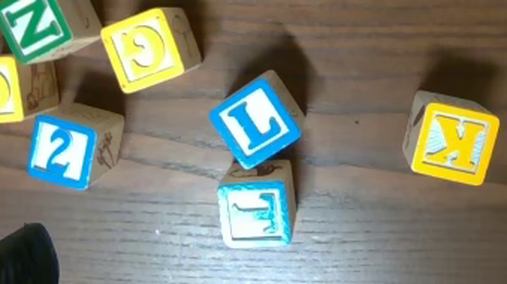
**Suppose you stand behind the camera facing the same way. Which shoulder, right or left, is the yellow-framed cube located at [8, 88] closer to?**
Left.

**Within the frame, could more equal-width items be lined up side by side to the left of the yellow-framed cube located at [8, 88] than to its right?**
No.

